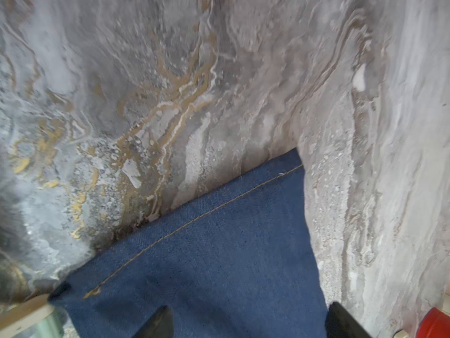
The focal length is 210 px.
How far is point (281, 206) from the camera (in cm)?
17.7
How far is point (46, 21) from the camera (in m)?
0.095
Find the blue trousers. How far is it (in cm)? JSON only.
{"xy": [220, 260], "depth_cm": 16.6}
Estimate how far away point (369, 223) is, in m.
0.267
